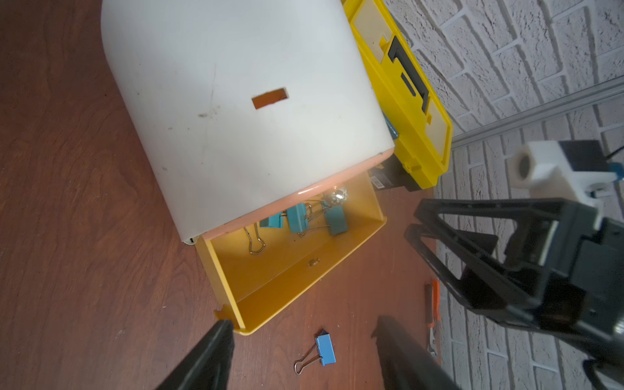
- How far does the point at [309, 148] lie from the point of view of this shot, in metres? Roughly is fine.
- I'd say 0.14 m.
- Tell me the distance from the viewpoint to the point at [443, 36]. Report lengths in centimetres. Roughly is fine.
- It's about 47 cm away.
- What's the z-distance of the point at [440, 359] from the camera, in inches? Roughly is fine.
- It's about 26 in away.
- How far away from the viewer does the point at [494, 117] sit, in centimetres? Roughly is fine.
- The point at [494, 117] sits about 67 cm away.
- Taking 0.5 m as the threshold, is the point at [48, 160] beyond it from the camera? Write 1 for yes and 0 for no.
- 0
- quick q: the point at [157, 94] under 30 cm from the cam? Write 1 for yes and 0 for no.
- 1
